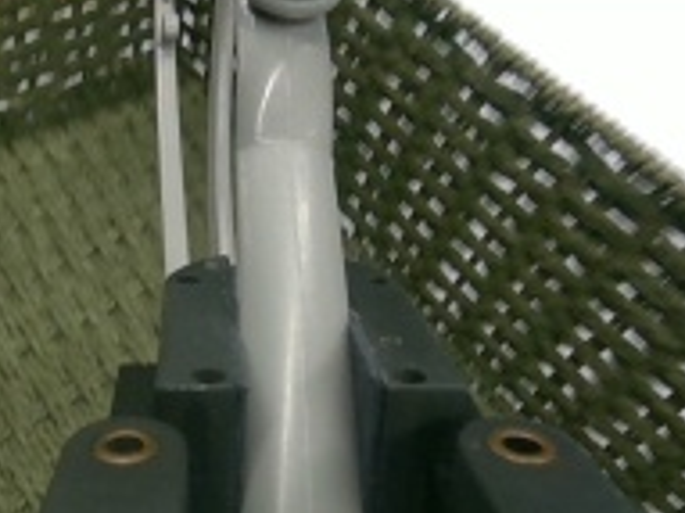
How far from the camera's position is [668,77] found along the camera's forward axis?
46.5cm

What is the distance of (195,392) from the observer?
0.255 feet

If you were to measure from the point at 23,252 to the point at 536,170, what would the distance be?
184 mm

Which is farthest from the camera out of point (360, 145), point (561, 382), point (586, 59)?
point (586, 59)

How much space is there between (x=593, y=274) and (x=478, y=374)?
7.1cm

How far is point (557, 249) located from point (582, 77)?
0.758 ft

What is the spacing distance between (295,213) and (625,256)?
152 millimetres

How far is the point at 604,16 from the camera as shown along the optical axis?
0.489 m

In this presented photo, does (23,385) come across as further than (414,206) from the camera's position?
No

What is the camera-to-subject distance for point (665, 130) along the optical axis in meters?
0.434

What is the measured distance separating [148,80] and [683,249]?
0.239 metres

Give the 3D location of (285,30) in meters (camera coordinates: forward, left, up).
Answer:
(0.117, 0.009, 0.034)

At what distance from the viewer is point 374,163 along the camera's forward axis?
291mm

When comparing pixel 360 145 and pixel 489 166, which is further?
pixel 360 145

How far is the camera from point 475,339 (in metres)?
0.288

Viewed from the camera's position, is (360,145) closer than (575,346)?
No

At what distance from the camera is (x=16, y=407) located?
0.808 ft

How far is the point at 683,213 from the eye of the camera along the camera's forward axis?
0.213 meters

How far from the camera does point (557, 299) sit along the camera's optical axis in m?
0.253

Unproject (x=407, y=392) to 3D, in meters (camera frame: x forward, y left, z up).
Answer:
(0.081, -0.006, -0.014)

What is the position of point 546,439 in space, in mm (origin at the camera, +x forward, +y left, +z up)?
(78, -19, -18)

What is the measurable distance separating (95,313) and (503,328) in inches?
5.65

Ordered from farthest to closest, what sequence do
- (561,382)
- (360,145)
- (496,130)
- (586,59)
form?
(586,59) > (360,145) > (561,382) > (496,130)
